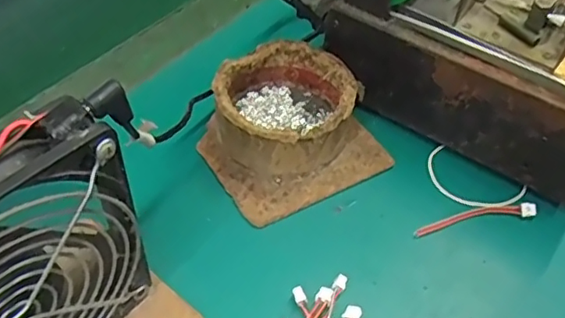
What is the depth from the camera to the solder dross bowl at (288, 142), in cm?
35.7
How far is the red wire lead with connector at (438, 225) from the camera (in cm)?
33.4
